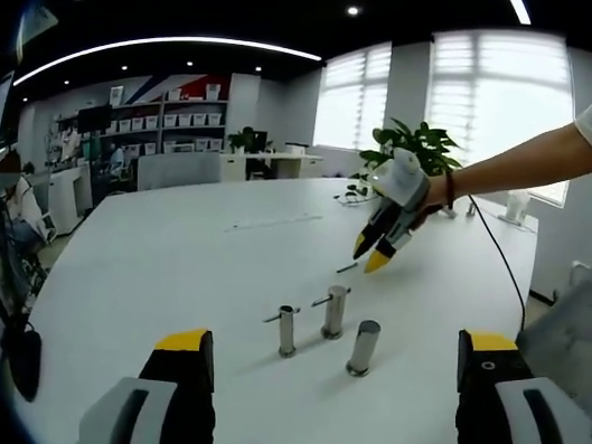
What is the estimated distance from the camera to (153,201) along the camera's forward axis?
0.756 meters

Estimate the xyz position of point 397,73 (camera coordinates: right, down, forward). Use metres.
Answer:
(1.260, -2.007, 2.487)

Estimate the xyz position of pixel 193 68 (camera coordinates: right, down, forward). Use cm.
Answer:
(-249.7, -346.9, 424.2)

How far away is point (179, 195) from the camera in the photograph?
0.850 metres

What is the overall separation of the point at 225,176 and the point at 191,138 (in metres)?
2.501

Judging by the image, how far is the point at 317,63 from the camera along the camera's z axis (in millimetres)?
4036

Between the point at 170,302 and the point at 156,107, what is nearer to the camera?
the point at 170,302

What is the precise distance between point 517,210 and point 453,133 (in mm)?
1463

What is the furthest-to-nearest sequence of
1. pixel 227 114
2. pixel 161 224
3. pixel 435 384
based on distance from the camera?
pixel 227 114 > pixel 161 224 > pixel 435 384

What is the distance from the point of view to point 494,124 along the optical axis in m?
1.605

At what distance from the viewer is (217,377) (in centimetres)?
19.0

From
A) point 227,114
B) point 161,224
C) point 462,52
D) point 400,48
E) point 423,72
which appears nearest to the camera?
point 161,224

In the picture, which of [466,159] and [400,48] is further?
[400,48]

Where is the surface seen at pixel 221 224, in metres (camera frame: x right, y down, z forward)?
(-0.193, 0.005, 0.588)

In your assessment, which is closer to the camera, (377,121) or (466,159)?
(466,159)

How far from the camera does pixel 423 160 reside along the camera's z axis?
783 mm

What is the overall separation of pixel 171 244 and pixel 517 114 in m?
2.742

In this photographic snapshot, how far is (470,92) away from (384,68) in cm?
143.7

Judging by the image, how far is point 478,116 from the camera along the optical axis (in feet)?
5.715

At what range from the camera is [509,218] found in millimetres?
958

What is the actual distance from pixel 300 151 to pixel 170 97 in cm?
312.7

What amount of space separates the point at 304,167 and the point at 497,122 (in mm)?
2584

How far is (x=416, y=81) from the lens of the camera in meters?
2.269
